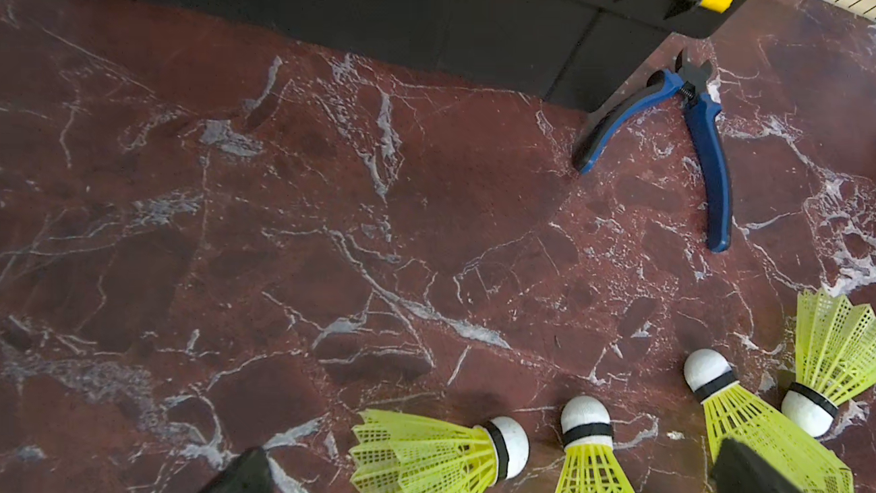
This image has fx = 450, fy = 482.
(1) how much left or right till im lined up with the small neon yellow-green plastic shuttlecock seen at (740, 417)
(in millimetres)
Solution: 135 right
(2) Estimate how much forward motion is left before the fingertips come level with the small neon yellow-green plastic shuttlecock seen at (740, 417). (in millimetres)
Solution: 110
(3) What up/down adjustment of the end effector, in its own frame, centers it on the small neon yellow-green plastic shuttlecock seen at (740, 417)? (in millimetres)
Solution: 121 down
